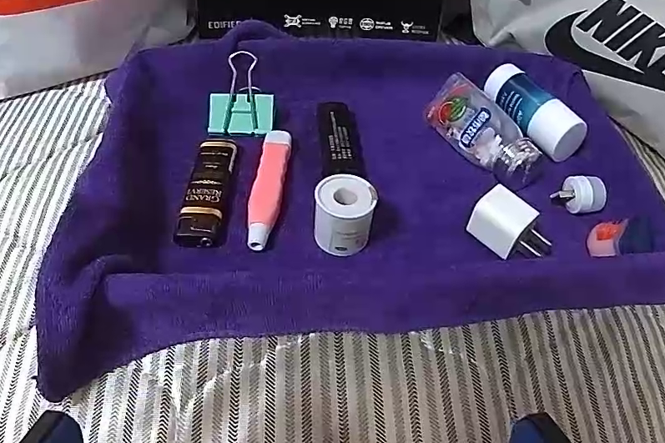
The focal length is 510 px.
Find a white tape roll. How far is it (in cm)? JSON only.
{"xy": [347, 201], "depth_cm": 25.5}
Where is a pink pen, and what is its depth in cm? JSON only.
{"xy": [269, 186], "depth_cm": 27.7}
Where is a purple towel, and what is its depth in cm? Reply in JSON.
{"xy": [120, 291], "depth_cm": 21.1}
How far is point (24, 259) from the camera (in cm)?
26.6
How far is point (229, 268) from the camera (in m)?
0.256
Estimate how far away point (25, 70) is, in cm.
33.8
